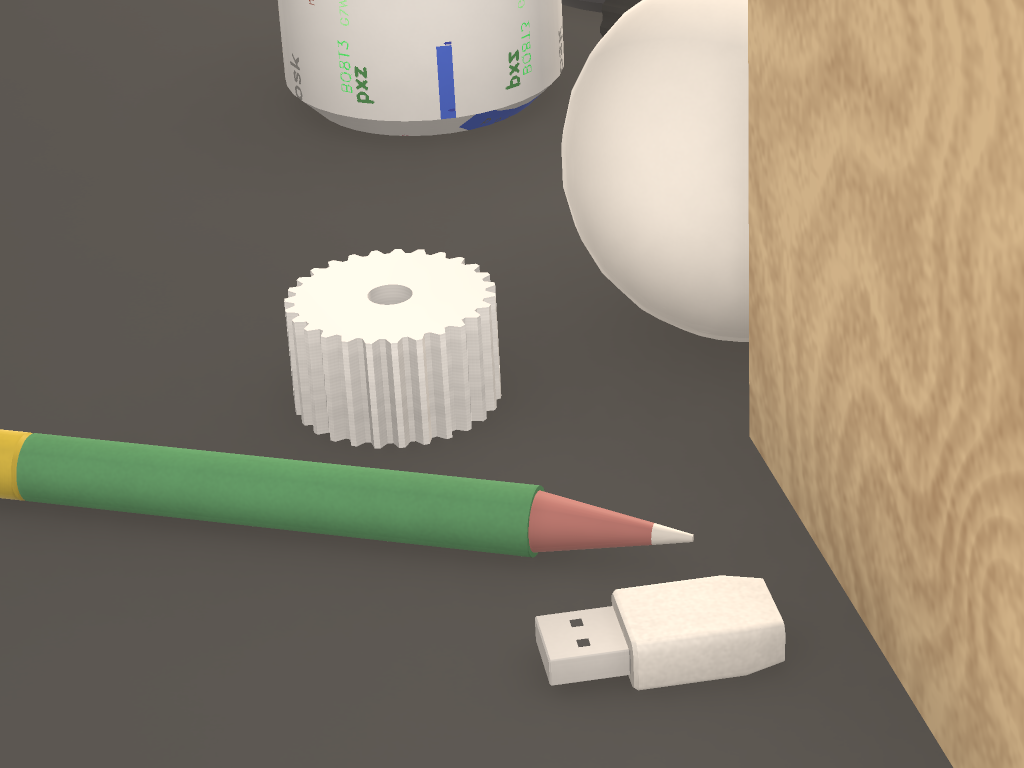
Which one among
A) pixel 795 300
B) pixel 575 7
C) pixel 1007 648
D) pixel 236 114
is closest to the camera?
pixel 1007 648

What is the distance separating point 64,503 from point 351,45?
0.158 meters

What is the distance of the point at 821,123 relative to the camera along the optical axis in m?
0.363

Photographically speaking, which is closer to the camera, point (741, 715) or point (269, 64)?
point (741, 715)

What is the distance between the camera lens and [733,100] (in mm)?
418

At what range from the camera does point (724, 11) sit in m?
0.426

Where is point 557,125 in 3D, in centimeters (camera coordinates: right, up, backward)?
(1.0, 5.7, -55.2)

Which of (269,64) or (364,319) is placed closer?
(364,319)

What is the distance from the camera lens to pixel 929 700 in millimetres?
352

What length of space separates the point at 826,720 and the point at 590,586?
49mm

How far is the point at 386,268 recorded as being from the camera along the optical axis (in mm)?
446

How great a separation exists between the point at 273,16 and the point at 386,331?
217 millimetres

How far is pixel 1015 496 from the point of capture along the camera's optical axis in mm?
307

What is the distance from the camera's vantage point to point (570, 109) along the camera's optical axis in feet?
1.454

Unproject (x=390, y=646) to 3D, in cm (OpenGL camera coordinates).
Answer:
(-1.8, -3.9, -37.8)

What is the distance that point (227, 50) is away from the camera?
603 mm

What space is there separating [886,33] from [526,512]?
0.334 feet
